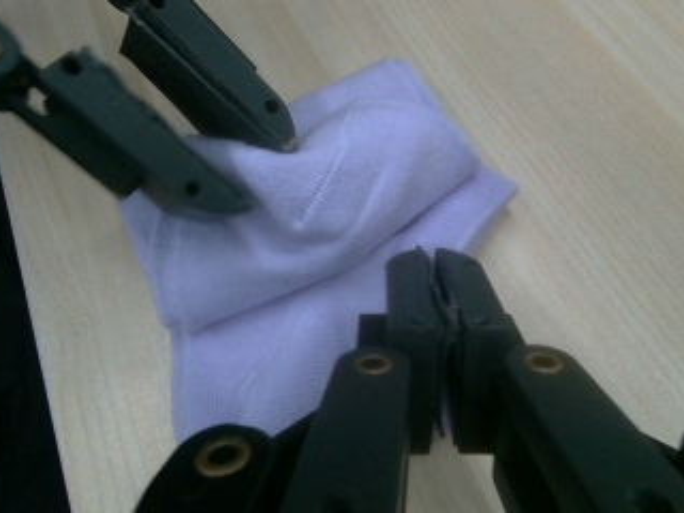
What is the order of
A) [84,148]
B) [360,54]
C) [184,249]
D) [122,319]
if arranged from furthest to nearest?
[360,54] → [122,319] → [184,249] → [84,148]

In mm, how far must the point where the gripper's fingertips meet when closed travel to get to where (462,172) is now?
30

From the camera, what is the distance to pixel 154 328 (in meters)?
0.132

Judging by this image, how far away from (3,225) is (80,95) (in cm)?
27.7

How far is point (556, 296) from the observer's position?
11.6 cm

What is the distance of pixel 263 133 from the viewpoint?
0.100 metres

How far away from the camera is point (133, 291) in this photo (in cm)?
13.8

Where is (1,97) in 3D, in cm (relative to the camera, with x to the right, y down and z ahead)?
(-5.7, -2.7, 8.4)

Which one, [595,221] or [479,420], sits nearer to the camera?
[479,420]

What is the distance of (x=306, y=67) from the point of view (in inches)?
6.17

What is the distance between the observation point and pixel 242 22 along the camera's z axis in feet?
0.553

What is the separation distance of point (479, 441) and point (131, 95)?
0.084 m

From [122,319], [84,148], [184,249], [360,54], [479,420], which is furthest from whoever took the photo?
[360,54]

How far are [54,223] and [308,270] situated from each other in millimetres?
92

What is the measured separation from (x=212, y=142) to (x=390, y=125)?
0.131ft

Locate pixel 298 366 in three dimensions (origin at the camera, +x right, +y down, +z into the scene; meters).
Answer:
(-0.009, 0.024, 0.104)

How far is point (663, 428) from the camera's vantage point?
0.101 metres

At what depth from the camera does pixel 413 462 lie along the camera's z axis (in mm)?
108

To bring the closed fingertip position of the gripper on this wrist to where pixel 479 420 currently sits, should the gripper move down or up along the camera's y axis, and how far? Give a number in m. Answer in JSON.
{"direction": "down", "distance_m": 0.017}

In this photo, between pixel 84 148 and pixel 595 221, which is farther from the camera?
pixel 595 221

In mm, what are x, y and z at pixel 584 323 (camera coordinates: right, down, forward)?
(62, 17, 112)

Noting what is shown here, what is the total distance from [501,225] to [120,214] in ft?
0.367

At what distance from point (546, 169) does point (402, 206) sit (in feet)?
0.171

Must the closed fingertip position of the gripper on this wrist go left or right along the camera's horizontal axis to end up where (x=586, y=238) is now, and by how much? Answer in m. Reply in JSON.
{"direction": "right", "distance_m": 0.047}

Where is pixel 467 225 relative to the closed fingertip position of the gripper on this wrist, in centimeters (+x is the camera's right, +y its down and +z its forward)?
(1.1, -1.4, 0.0)

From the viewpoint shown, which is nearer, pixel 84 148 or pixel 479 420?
pixel 479 420

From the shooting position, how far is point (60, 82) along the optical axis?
0.272 ft
